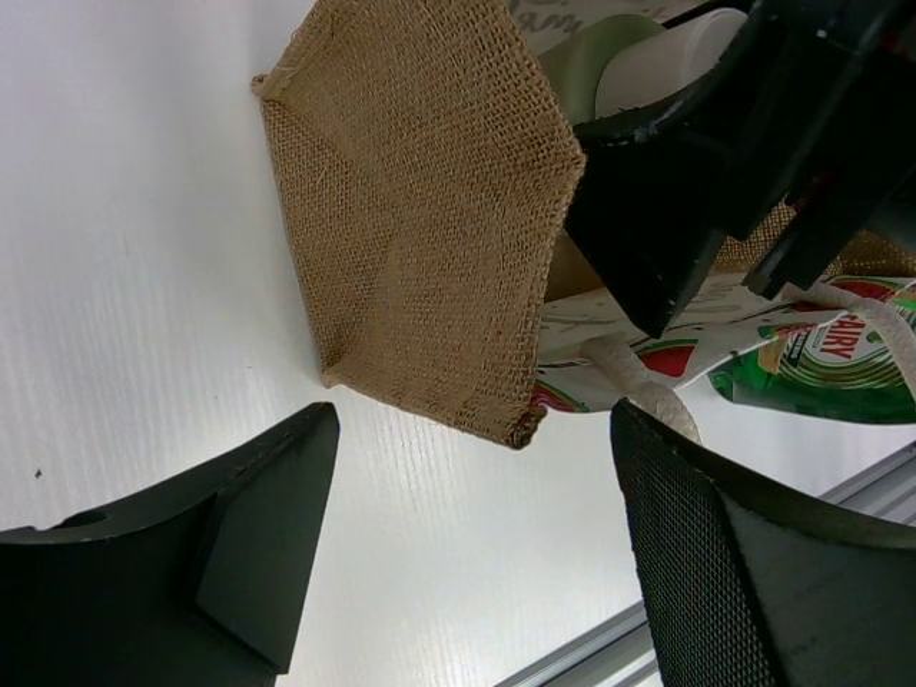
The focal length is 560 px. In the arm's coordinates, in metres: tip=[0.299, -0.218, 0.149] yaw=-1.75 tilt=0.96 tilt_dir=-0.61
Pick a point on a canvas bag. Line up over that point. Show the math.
Canvas bag: at (427, 153)
Going straight down, the gripper lands at: (468, 416)
Offset right in the image ≈ -0.002 m
Offset up in the image ≈ 0.074 m
Image right, in the arm's axes = (cos(yaw), sin(yaw)) = (cos(-1.75), sin(-1.75)) = (-0.178, -0.984)
Image up, in the arm's axes = (-sin(yaw), cos(yaw)) = (0.984, -0.178)
Move = offset right × image right + offset up × image up = -0.002 × (-0.178, -0.984) + 0.074 × (0.984, -0.178) = (0.073, -0.011) m
Goal = tip + move = (0.299, -0.218) + (0.073, -0.011) = (0.372, -0.229) m
Length of the move = √(0.073² + (-0.011)²) = 0.074 m
Lined up already (within 0.02 m)? 0.074 ≥ 0.02, so no
